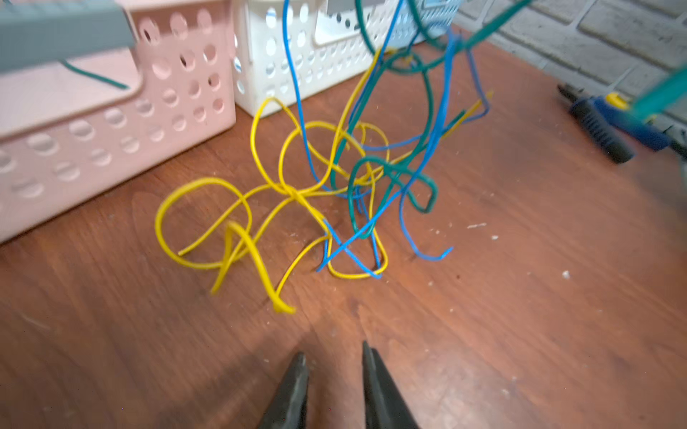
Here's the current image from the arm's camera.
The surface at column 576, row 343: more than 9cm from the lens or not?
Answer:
yep
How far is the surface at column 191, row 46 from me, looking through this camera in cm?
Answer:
about 12.8cm
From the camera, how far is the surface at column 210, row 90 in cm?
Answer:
about 15.2cm
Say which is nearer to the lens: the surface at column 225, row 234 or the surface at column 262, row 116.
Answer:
the surface at column 225, row 234
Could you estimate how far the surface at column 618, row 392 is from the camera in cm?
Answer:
about 13.9cm
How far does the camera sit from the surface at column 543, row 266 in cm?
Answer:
about 17.9cm
